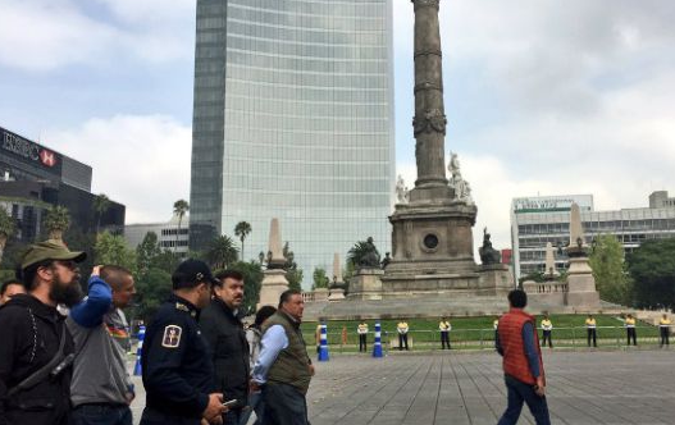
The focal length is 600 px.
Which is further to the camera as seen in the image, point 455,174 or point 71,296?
point 455,174

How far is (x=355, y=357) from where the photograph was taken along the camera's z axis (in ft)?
82.1

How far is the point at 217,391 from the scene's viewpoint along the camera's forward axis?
4.98 metres

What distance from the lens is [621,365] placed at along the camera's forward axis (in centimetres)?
1797

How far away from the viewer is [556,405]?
1062 cm

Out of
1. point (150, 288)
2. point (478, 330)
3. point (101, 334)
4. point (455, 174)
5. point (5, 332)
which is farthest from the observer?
point (150, 288)

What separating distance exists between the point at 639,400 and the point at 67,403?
10.4m

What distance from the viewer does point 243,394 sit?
535cm

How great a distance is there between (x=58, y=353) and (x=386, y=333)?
2990 centimetres

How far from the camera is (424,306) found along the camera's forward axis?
122 ft

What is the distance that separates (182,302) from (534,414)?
4.10m

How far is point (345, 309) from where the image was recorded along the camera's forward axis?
39.2 m

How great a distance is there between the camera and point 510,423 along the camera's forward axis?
6256 millimetres

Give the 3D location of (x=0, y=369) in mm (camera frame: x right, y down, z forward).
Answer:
(-1818, 851, 3493)

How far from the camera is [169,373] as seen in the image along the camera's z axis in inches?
160

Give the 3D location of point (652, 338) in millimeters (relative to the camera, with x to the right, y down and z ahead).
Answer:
(16519, 6636, 30338)

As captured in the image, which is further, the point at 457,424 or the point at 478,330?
the point at 478,330

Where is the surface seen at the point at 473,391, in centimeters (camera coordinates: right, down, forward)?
(291, 383, 1276)

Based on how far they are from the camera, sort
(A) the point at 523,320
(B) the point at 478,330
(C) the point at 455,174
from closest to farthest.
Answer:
(A) the point at 523,320
(B) the point at 478,330
(C) the point at 455,174

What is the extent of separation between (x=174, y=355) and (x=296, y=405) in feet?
7.32

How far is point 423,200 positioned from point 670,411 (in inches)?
1323

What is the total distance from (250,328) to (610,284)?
72.0 m

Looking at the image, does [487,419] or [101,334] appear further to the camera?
[487,419]
